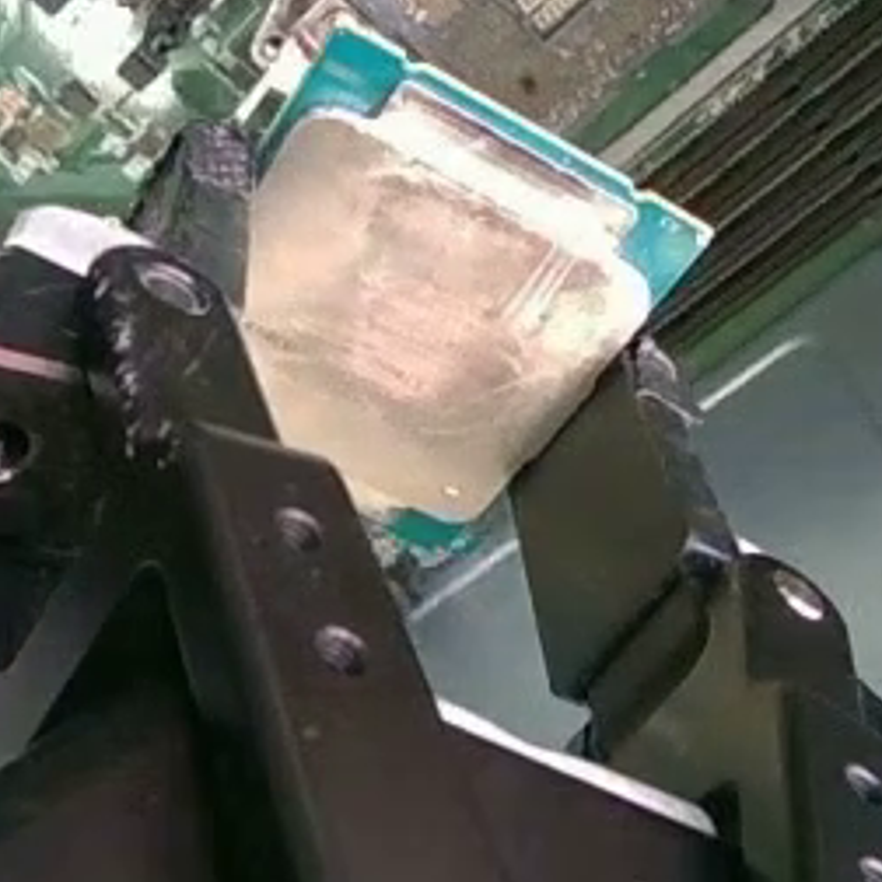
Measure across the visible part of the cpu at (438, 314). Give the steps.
Actual size ~ 4.1 cm
Opposite edges: (254, 204), (578, 398)
Size in the image = sqrt((578 - 254)**2 + (398 - 204)**2) = 378 px
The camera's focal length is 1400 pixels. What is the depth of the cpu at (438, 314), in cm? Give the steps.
Depth = focal length * actual size / size in the image = 1400 * 4.1 / 378 = 15.2 cm
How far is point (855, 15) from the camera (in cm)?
26.0
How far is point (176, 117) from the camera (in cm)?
27.6
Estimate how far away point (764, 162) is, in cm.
27.7
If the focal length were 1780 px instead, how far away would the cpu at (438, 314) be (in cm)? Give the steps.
Depth = focal length * actual size / size in the image = 1780 * 4.1 / 378 = 19.3 cm
